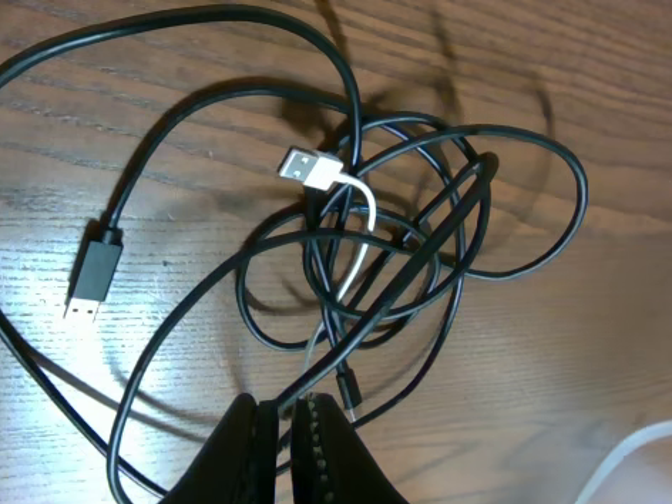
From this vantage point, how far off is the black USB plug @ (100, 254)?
7 inches
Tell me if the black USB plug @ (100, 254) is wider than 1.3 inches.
No
